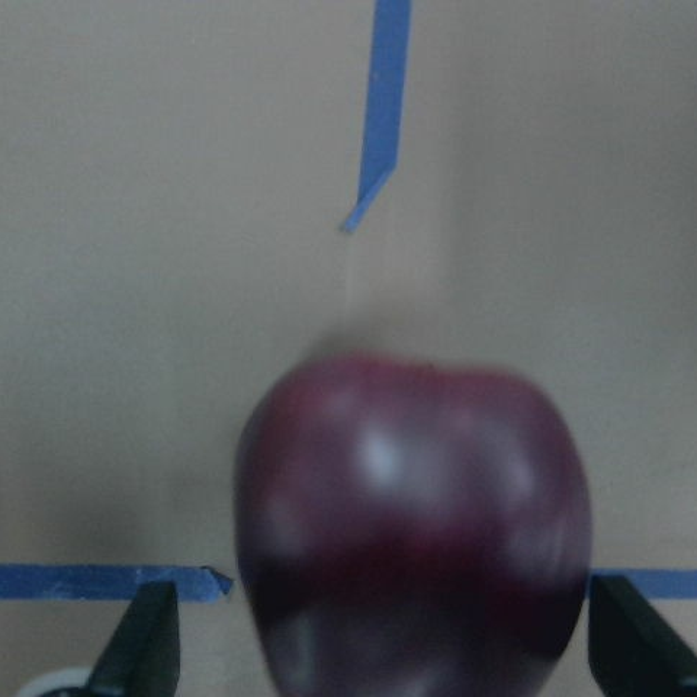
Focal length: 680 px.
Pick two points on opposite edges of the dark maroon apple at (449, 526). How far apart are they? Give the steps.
Actual size ≈ 8.6 cm
Edges: (237, 526), (590, 526)
Size in pixels = 590 − 237 = 353 px
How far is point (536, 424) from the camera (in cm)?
16.8
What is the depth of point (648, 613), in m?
0.125
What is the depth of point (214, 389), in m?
0.176
